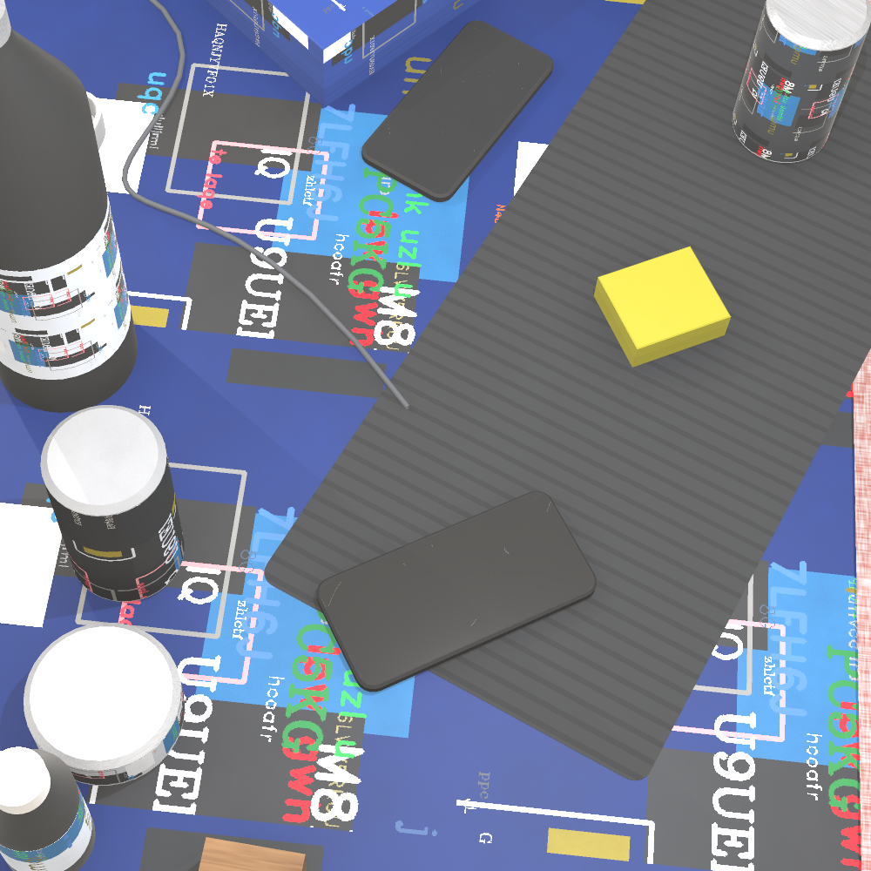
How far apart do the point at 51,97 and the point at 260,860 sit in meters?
0.405

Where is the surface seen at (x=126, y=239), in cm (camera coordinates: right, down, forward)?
(-19.9, -12.7, 115.2)

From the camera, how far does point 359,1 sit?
117.6cm

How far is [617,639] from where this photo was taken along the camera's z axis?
1034 millimetres

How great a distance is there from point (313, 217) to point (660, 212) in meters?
0.228

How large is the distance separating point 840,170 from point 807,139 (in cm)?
4.0

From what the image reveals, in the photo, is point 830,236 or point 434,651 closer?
point 434,651

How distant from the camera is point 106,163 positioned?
118.0 cm

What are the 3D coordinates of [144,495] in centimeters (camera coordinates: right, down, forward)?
(-15.2, 3.1, 93.3)

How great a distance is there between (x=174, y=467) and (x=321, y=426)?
9.3 centimetres

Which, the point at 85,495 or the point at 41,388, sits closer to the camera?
the point at 85,495

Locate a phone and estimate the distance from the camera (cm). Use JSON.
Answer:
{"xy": [455, 590], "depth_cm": 103.5}

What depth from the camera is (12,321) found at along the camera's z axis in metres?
1.001

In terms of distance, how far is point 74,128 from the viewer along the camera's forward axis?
2.941 ft

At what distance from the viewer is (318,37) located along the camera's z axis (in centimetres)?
116.0

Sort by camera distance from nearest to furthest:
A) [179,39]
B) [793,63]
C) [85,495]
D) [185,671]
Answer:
[85,495]
[185,671]
[793,63]
[179,39]

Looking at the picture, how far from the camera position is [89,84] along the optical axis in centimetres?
121.1

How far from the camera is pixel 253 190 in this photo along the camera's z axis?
3.854ft
